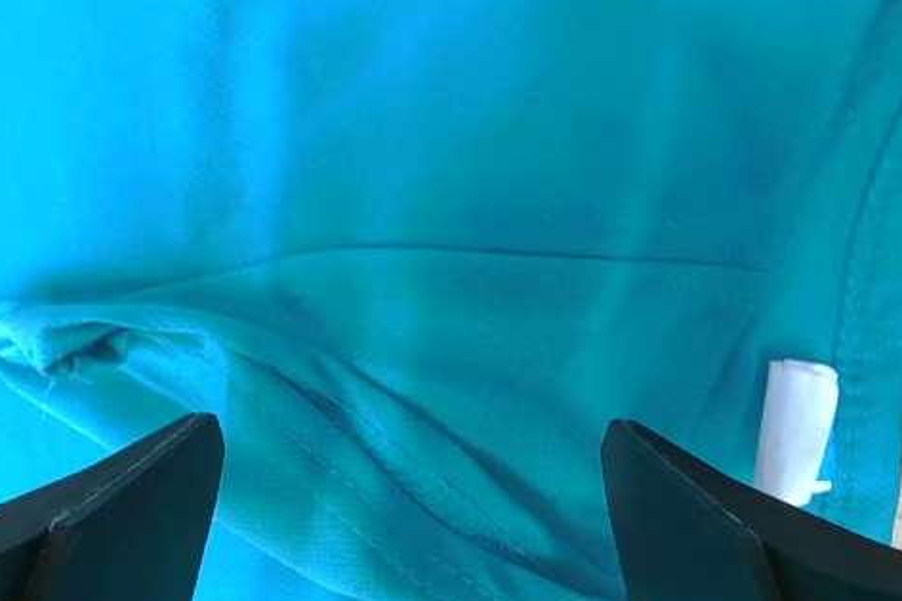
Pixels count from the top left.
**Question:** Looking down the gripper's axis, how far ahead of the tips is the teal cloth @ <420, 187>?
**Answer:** 4.1 cm more.

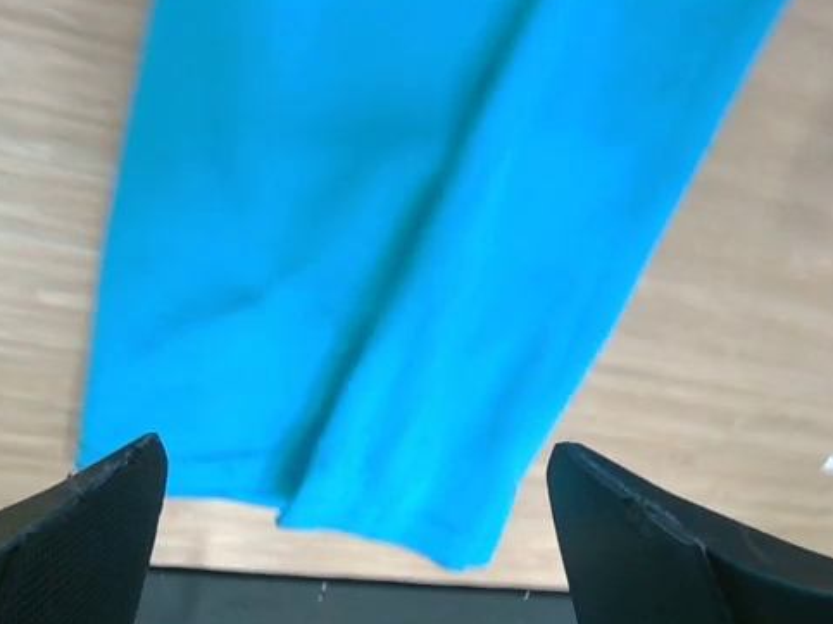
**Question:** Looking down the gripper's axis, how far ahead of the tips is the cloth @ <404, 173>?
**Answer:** 13.1 cm more.

